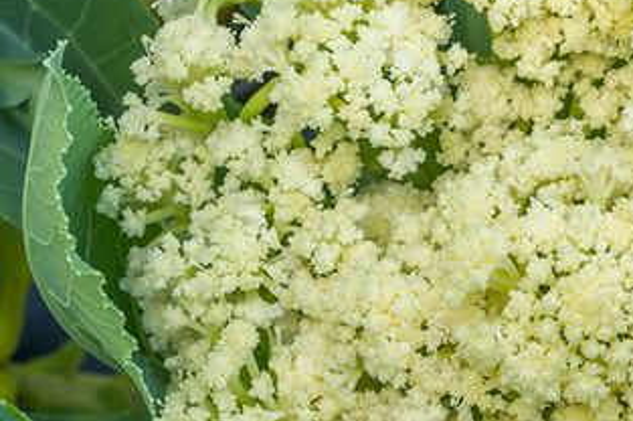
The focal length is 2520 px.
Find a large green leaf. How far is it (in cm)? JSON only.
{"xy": [77, 229], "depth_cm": 51.8}
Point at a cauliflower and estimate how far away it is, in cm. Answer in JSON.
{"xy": [553, 181], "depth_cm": 51.0}
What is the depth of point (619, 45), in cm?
53.0
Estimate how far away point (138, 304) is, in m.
0.54
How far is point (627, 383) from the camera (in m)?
0.51
